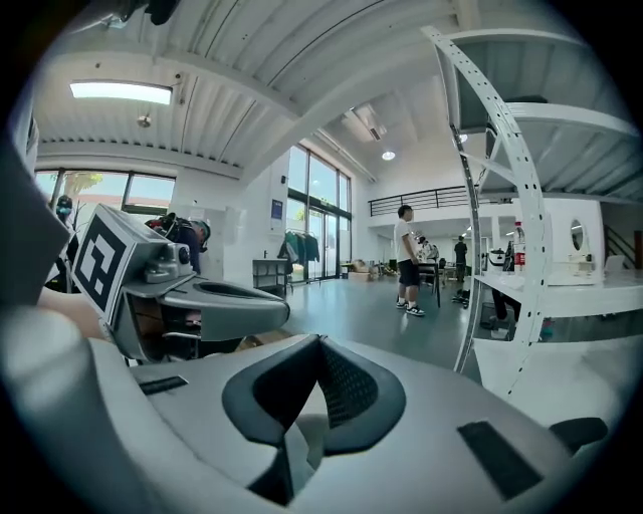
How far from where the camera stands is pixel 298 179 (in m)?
4.193

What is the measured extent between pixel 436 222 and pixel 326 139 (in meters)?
4.929

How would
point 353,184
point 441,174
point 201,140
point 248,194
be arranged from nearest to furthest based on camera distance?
point 201,140 → point 248,194 → point 441,174 → point 353,184

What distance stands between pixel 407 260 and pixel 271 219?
2.842 meters

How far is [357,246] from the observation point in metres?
5.982

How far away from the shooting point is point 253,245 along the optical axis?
293.1 cm

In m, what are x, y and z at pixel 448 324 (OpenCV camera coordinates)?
(1.511, 0.836, 1.404)

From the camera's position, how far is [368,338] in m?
1.348

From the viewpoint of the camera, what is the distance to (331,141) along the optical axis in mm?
4259

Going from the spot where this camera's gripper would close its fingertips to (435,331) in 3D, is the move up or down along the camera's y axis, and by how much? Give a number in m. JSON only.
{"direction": "down", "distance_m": 0.777}

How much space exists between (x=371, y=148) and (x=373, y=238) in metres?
3.886

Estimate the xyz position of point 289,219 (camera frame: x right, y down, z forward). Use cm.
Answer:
(-89.9, -98.8, 402.0)

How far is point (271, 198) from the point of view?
10.687 ft

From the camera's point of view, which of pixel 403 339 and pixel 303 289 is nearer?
pixel 403 339

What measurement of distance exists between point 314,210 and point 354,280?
2.701 metres

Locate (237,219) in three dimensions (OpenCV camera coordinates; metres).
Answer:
(-1.531, -0.649, 2.470)

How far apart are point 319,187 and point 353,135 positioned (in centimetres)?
228.9

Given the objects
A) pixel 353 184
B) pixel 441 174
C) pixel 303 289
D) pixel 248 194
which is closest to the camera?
pixel 248 194

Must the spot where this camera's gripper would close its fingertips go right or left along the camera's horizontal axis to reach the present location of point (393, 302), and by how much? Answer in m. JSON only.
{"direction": "right", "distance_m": 1.258}

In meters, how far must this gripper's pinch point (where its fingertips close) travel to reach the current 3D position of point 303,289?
3.665

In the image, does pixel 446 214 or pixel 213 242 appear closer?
pixel 213 242

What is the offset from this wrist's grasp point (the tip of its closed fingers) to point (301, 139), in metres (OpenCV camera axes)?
(-0.260, -1.554, 1.546)

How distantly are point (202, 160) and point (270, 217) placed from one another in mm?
1800

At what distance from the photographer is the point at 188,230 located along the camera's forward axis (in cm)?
98.8

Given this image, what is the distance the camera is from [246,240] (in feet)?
9.114

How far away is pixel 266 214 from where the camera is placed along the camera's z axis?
3.174m

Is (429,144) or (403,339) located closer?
(403,339)
